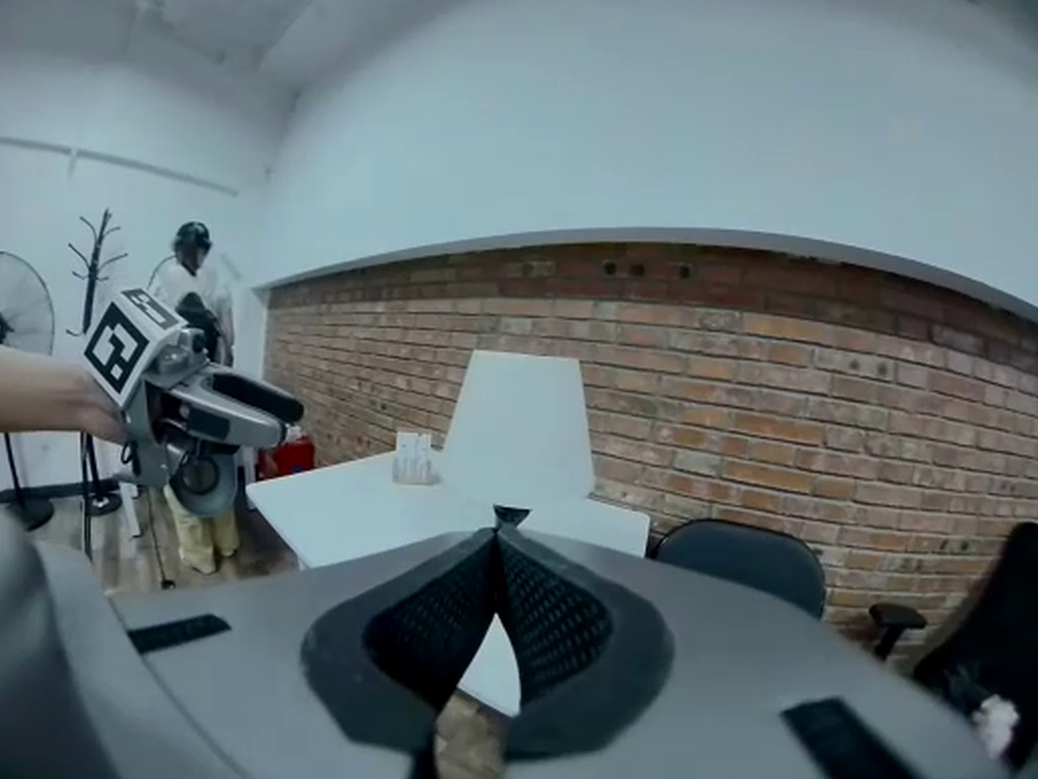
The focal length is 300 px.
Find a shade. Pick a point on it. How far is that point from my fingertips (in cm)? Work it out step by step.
Where the fingertips would meet: at (485, 518), depth ≈ 10.7 cm
Shade: at (517, 449), depth ≈ 34.1 cm
Ahead = object depth − fingertip depth = 34.1 − 10.7 = 23.4 cm
Right of the fingertips ≈ 2.2 cm
Down from the fingertips ≈ 3.2 cm
Total distance = √(ahead² + right² + down²) = √(23.4² + 2.2² + 3.2²) = 23.7 cm
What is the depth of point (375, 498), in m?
0.645
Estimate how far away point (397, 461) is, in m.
0.748
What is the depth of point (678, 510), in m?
0.669
